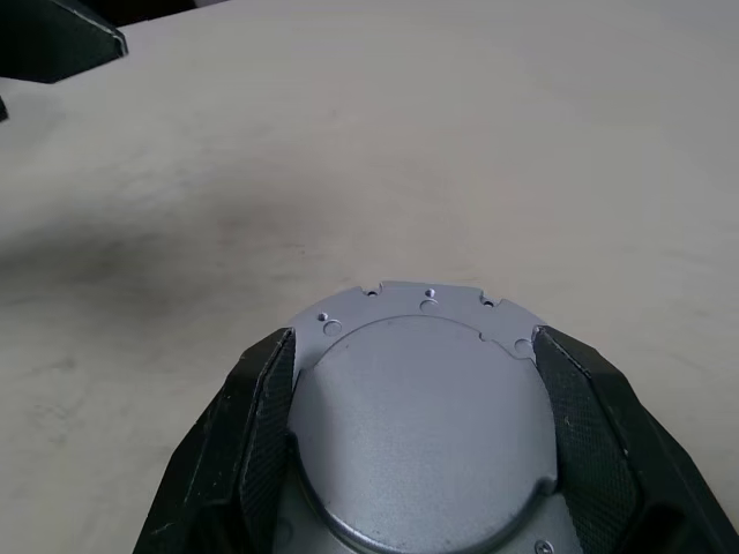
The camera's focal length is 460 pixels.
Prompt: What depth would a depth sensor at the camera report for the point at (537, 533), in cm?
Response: 7.6 centimeters.

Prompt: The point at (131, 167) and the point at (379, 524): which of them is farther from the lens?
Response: The point at (131, 167).

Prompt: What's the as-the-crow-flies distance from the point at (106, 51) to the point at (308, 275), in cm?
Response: 9.1 centimeters.

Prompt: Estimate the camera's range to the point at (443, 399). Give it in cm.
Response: 9.2 centimeters.

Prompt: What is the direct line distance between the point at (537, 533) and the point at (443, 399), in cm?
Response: 2.8 centimeters.

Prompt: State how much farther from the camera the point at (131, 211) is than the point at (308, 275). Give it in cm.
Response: 4.4 centimeters.

